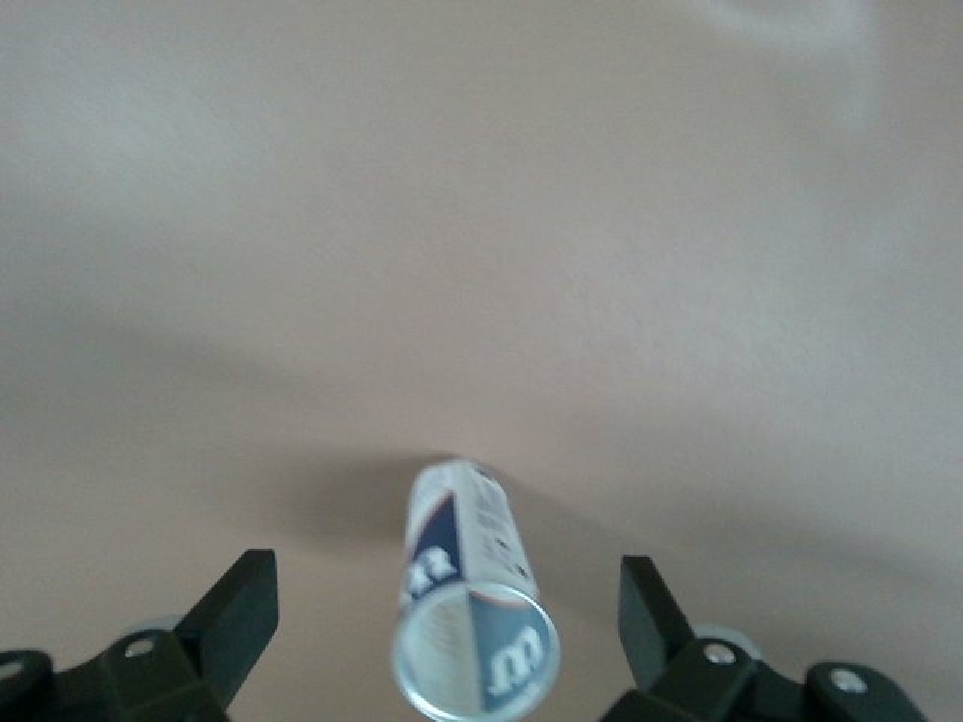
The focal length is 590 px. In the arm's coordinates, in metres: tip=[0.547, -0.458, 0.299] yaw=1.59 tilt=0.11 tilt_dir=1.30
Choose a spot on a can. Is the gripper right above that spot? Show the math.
Can: at (476, 655)
Spot straight below the gripper: (435, 402)
Gap right in the image ≈ 0.018 m
Gap up in the image ≈ -0.114 m
Image right, in the arm's axes = (cos(yaw), sin(yaw)) = (cos(1.59), sin(1.59)) = (-0.019, 1.000)
Image up, in the arm's axes = (-sin(yaw), cos(yaw)) = (-1.000, -0.019)
Move = gap right × image right + gap up × image up = 0.018 × (-0.019, 1.000) + (-0.114) × (-1.000, -0.019) = (0.114, 0.020) m
Goal = tip + move = (0.547, -0.458) + (0.114, 0.020) = (0.661, -0.438) m
Distance to move = √(0.114² + 0.020²) = 0.116 m
Lined up (within 0.02 m)? 0.116 ≥ 0.02, so no
